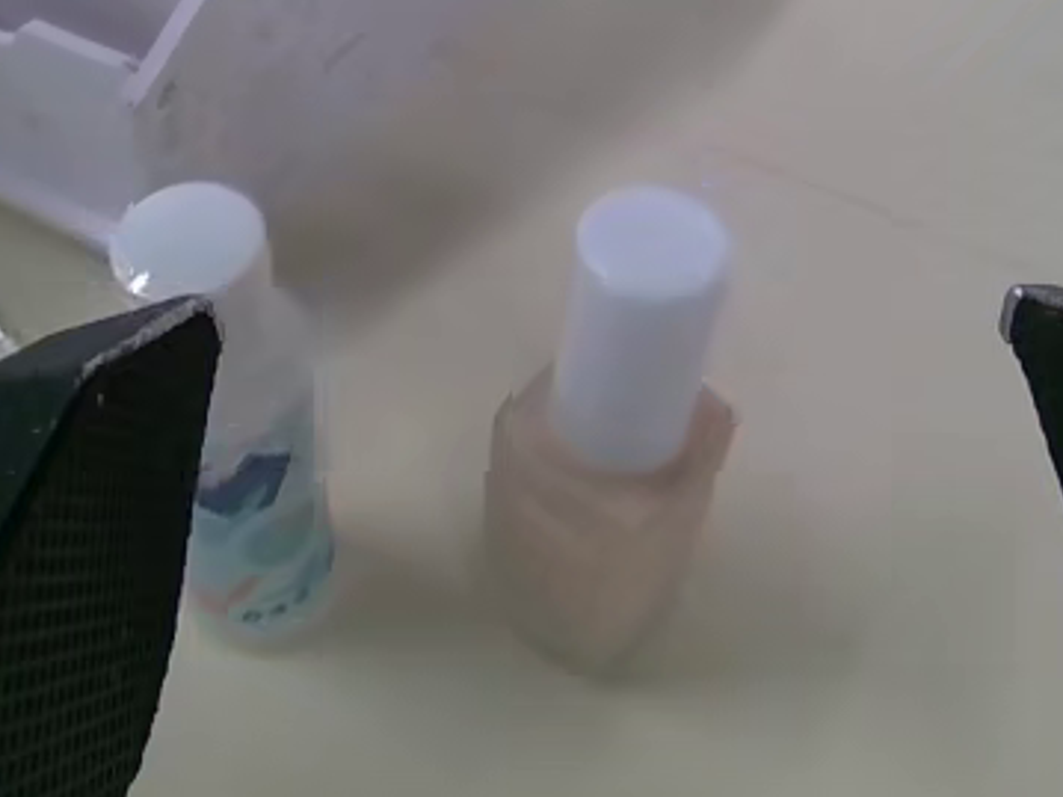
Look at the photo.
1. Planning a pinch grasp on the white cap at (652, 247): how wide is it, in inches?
0.9 inches
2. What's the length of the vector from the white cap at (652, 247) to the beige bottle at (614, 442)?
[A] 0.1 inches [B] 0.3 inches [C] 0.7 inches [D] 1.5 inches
[D] 1.5 inches
